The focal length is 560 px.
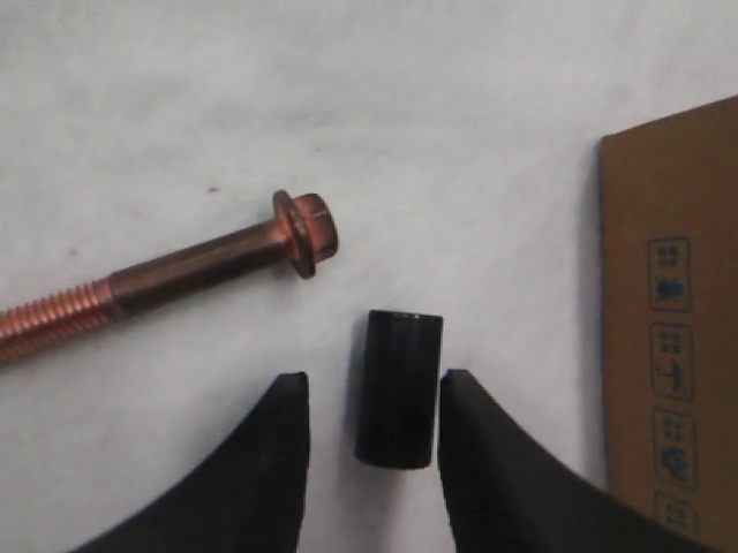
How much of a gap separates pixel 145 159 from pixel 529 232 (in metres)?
0.102

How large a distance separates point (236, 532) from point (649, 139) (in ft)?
0.469

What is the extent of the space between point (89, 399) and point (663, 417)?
0.139 metres

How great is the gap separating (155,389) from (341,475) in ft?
0.159

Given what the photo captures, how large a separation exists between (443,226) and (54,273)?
90 mm

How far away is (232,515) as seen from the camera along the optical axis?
7.2 centimetres

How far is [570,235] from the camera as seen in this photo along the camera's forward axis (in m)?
0.168

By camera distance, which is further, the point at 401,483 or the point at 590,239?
the point at 590,239

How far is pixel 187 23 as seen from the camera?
0.417ft

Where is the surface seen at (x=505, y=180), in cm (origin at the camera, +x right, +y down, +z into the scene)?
(3.6, -2.1, 16.0)

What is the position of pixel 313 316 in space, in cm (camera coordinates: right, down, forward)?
(-1.5, 1.5, 13.5)

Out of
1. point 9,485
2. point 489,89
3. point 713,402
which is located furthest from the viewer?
point 489,89

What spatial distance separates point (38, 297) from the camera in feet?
0.377

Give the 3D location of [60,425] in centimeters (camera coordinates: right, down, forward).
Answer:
(-6.2, 3.4, 11.4)

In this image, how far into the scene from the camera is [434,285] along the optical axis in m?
0.148

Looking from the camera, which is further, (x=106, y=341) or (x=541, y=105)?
(x=541, y=105)

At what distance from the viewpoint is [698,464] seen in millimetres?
142

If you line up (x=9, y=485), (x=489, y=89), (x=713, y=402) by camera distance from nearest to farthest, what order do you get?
(x=9, y=485), (x=713, y=402), (x=489, y=89)

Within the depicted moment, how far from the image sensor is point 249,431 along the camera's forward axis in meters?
0.095

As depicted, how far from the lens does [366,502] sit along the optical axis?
0.457ft

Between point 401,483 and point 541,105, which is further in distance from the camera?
point 541,105

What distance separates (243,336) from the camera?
0.420 feet

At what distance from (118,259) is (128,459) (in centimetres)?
4.1
